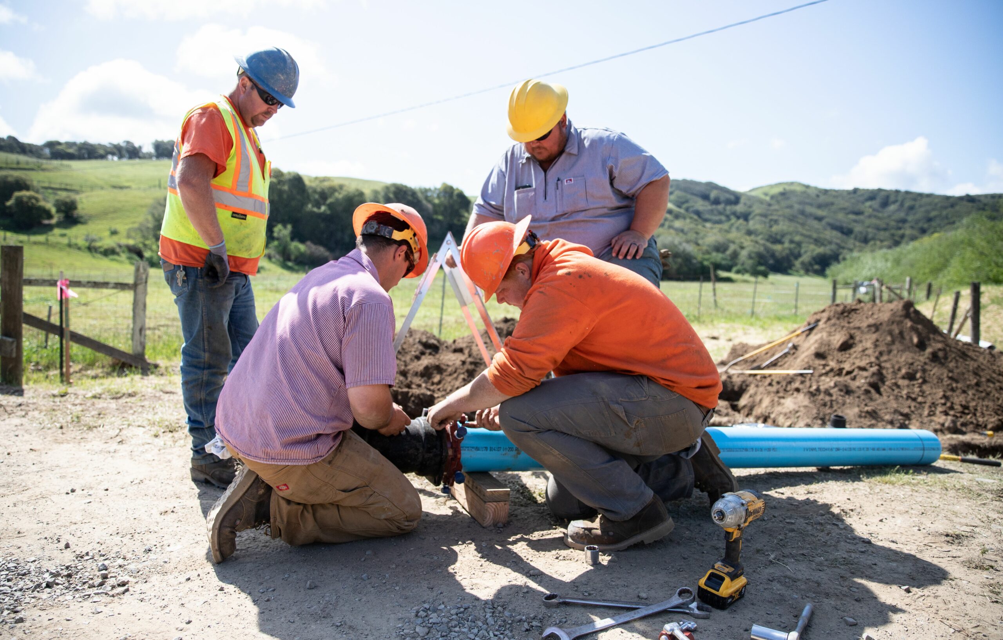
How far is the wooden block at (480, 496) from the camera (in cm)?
317.0
